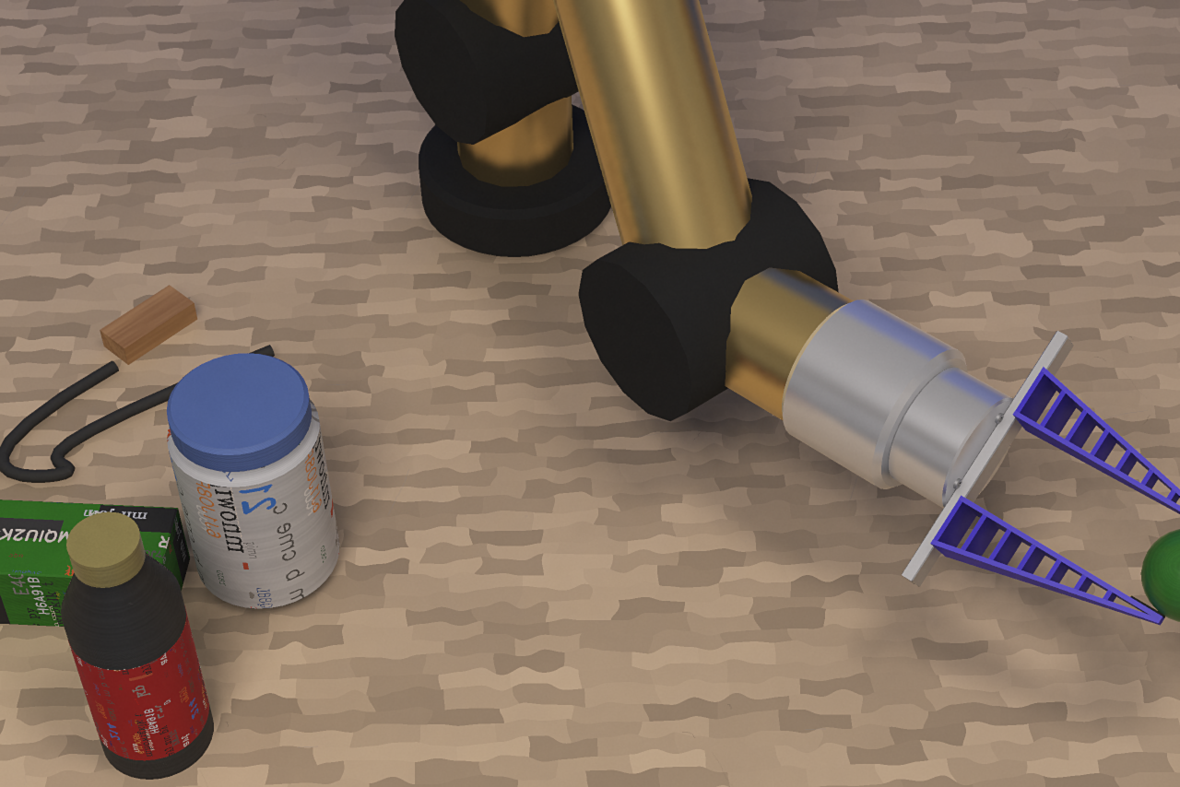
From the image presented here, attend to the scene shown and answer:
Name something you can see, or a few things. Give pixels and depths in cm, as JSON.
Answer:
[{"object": "block", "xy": [148, 324], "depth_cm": 116.1}, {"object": "jar", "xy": [253, 480], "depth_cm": 97.0}]

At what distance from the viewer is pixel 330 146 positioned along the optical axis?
4.205ft

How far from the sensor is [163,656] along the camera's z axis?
36.22 inches

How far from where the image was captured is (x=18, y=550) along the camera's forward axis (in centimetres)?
101.7

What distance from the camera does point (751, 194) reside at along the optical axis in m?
1.02

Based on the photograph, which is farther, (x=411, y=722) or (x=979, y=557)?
(x=411, y=722)

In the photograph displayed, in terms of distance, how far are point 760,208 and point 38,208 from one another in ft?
1.52

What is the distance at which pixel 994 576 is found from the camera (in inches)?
41.04

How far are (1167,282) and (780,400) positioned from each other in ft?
1.03

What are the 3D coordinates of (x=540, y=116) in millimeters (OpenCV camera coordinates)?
(-27, -149, 1169)

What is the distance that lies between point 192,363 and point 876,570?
381 millimetres

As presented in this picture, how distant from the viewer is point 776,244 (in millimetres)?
1002

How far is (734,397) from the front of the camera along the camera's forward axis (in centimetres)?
113.0

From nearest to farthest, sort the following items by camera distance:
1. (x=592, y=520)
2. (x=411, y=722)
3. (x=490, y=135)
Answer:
(x=411, y=722), (x=592, y=520), (x=490, y=135)

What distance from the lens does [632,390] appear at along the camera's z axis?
1.04 metres

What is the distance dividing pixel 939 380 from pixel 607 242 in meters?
0.31

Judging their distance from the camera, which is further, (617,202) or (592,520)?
(592,520)

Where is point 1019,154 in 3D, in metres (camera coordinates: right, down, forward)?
(0.250, -0.139, 1.262)
